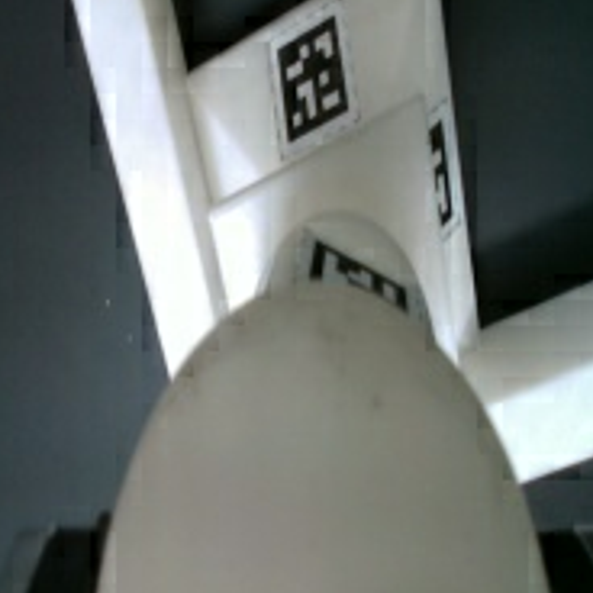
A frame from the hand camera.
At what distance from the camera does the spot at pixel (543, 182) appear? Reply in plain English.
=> Roughly 187 mm from the viewpoint.
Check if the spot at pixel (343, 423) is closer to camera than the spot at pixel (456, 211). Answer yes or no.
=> yes
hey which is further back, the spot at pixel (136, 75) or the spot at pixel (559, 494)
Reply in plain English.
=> The spot at pixel (559, 494) sits farther back.
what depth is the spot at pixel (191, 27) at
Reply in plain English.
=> I'd say 180 mm.
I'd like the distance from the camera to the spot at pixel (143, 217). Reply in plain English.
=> Its depth is about 164 mm.
